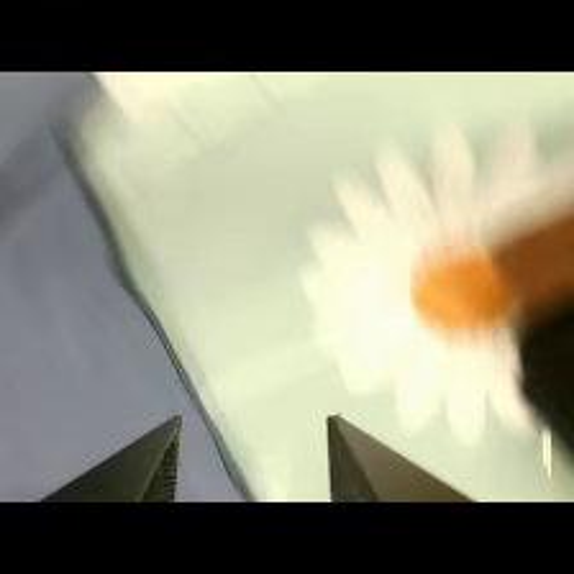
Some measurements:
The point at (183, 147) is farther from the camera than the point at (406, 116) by 3.8 centimetres.
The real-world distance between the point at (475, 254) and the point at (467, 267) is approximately 0.6 centimetres.
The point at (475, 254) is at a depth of 21.8 centimetres.
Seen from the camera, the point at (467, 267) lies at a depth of 22.0 centimetres.
